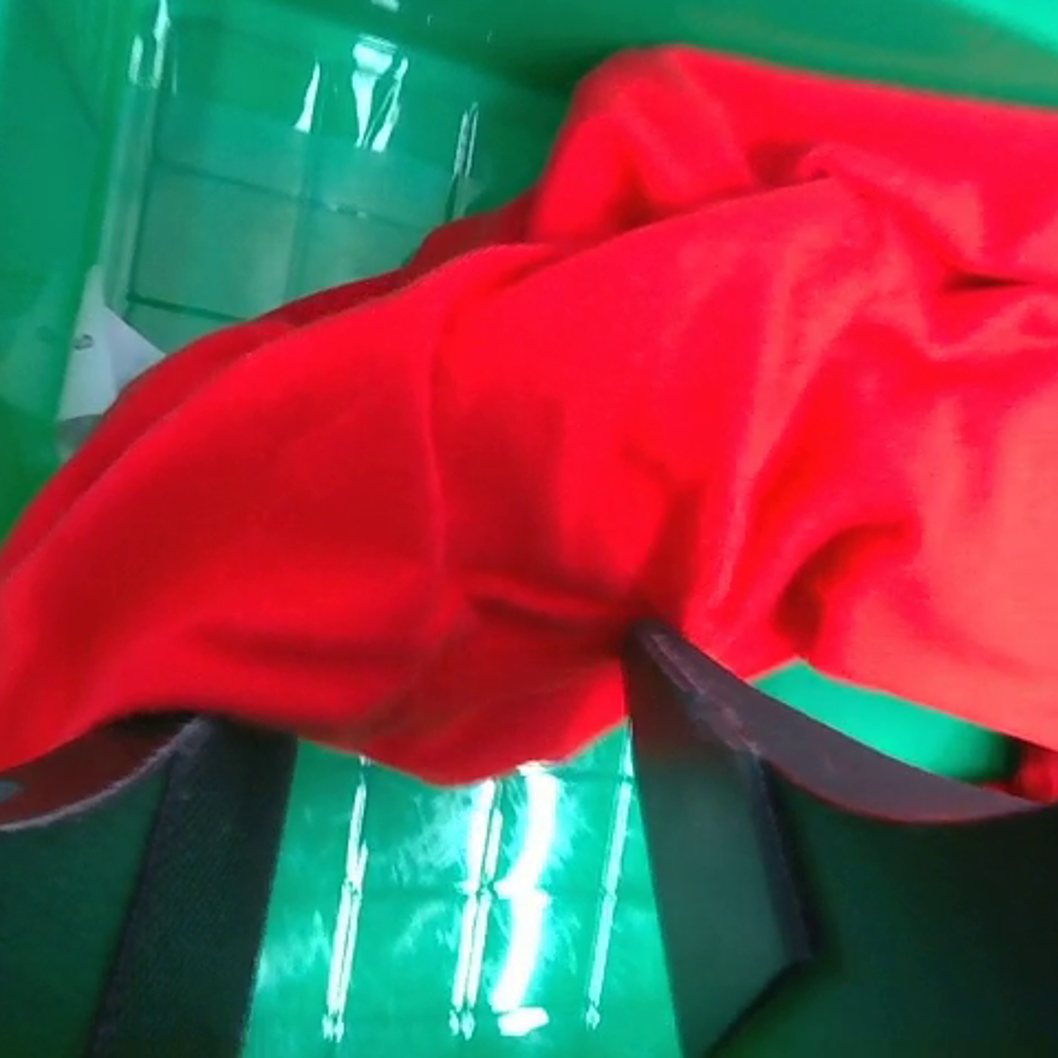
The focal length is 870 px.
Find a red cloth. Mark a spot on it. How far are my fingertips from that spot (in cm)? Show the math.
Where the fingertips would meet: at (472, 640), depth ≈ 14.9 cm
Red cloth: at (814, 369), depth ≈ 13.8 cm
Forward = object depth - fingertip depth = 13.8 - 14.9 = -1.1 cm
Right of the fingertips ≈ 5.5 cm
Down from the fingertips ≈ -4.5 cm
Straight-line distance = sqrt(forward^2 + right^2 + down^2) = sqrt((-1.1)^2 + 5.5^2 + (-4.5)^2) = 7.2 cm
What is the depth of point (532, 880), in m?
0.17
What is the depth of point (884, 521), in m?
0.14
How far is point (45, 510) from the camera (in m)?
0.12
